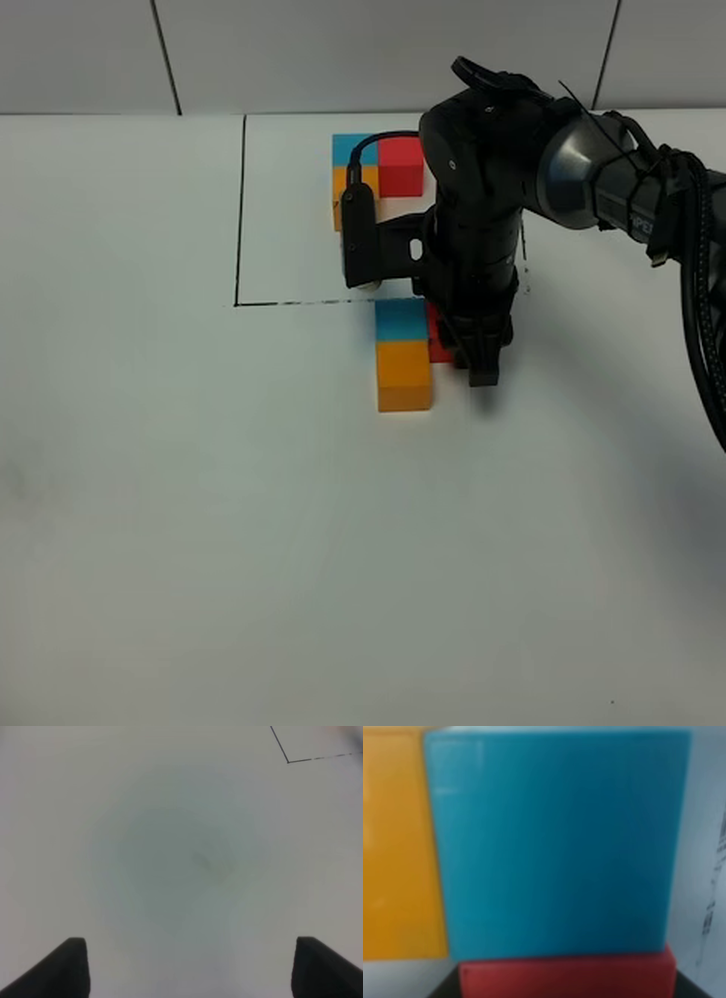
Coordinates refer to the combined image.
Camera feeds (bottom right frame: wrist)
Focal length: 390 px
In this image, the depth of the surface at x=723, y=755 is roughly 11.4 centimetres.
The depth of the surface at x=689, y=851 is 12.6 centimetres.
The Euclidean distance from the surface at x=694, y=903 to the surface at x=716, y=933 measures 1.7 centimetres.
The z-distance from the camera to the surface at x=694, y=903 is 13.4 centimetres.
